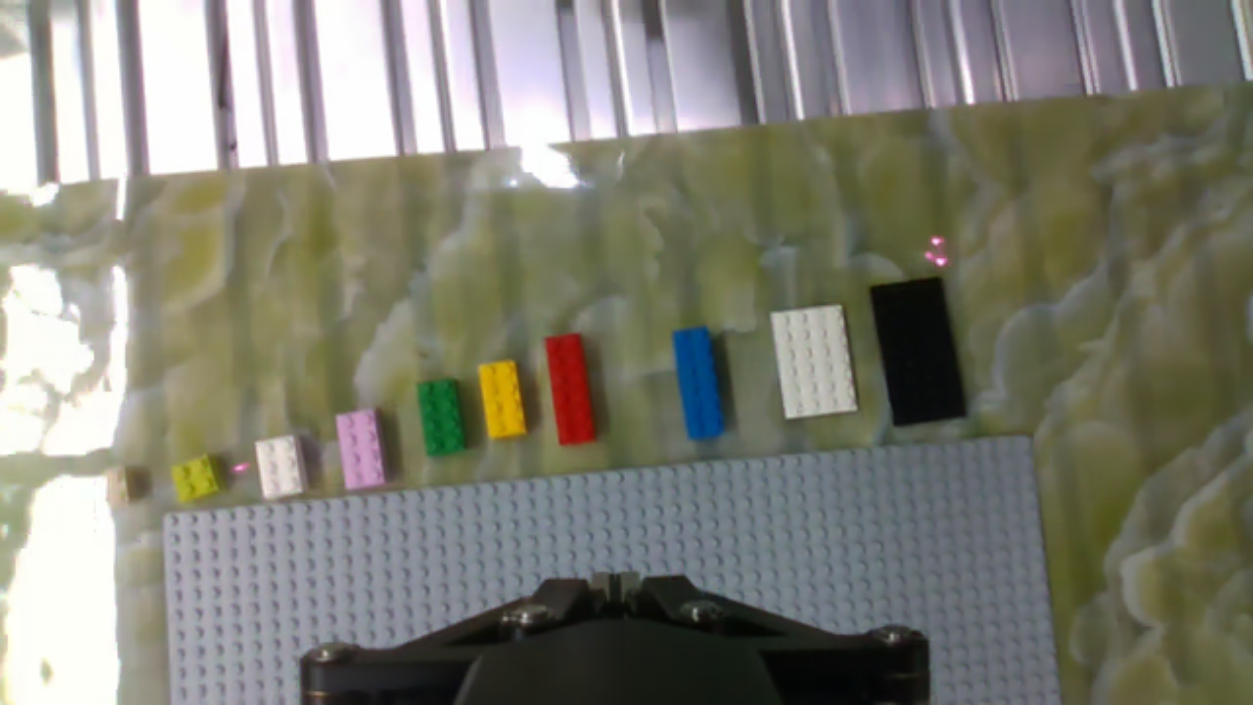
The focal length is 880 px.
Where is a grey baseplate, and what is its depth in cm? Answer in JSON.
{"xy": [858, 539], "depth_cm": 39.3}
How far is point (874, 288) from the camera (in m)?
0.40
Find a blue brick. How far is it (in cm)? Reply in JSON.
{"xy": [694, 349], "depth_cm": 39.2}
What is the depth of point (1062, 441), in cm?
40.1
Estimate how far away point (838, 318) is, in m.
0.40
